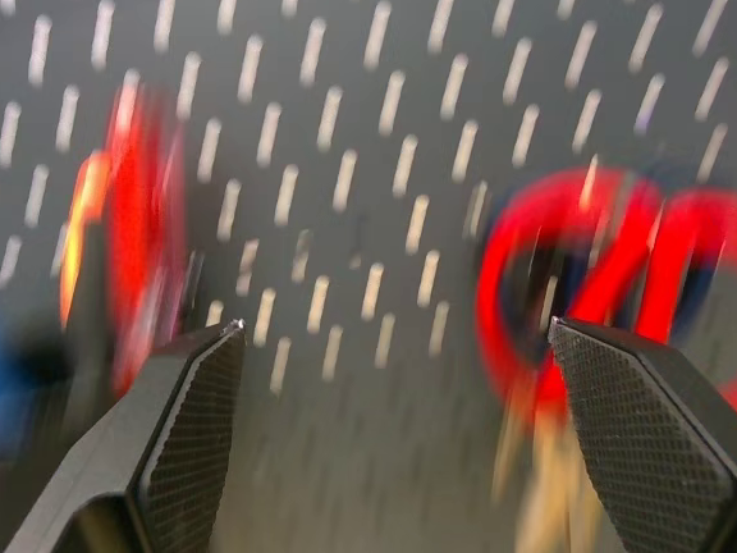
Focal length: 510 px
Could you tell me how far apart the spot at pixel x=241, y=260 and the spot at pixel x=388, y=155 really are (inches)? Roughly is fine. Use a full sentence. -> The spot at pixel x=241, y=260 and the spot at pixel x=388, y=155 sit about 3 in from each other.
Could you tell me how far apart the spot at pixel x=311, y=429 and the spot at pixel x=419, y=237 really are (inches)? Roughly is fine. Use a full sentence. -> The spot at pixel x=311, y=429 and the spot at pixel x=419, y=237 sit about 4 in from each other.
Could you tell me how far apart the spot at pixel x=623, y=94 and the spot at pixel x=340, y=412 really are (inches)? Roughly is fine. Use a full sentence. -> The spot at pixel x=623, y=94 and the spot at pixel x=340, y=412 sit about 6 in from each other.
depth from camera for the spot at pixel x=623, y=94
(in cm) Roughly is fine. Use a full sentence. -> The spot at pixel x=623, y=94 sits 17 cm from the camera.
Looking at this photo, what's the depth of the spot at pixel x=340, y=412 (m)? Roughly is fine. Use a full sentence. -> The camera is separated from the spot at pixel x=340, y=412 by 0.22 m.
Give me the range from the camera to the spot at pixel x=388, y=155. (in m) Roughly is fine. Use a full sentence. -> From where the picture was taken, the spot at pixel x=388, y=155 is about 0.18 m away.
